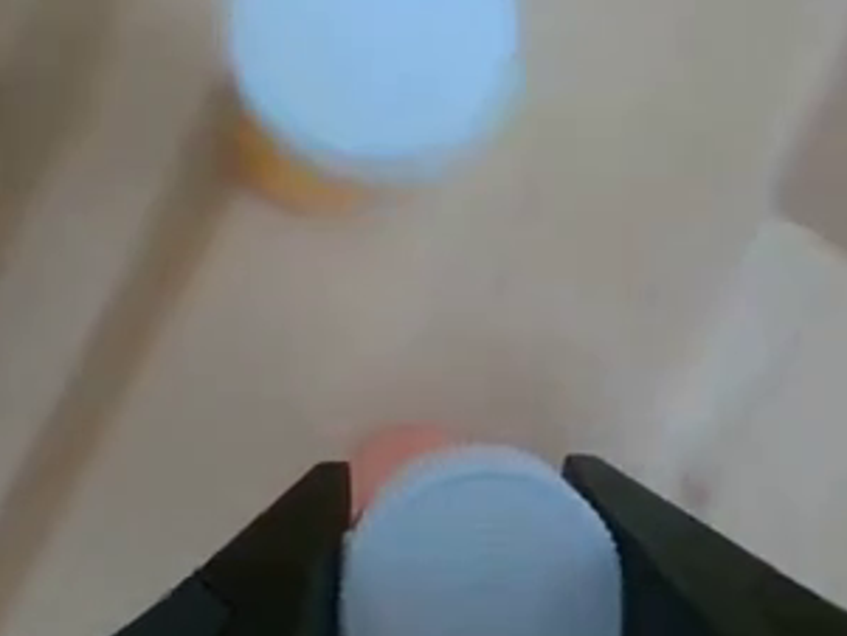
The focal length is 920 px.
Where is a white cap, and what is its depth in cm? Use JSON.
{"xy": [479, 589], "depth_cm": 8.0}
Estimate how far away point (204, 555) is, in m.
0.140
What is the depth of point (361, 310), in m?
0.142
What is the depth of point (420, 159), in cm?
8.1
